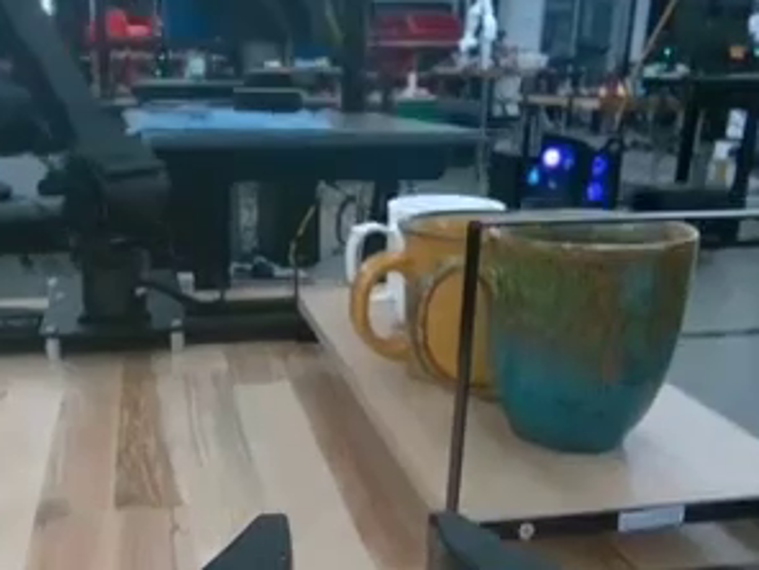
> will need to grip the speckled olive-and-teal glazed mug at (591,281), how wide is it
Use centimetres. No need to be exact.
Just about 9 cm.
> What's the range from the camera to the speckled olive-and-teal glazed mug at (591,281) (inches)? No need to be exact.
The camera is 15 in from the speckled olive-and-teal glazed mug at (591,281).
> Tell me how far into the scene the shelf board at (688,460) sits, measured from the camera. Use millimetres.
Its depth is about 438 mm.
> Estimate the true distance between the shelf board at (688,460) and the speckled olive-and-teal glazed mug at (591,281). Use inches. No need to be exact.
~5 in
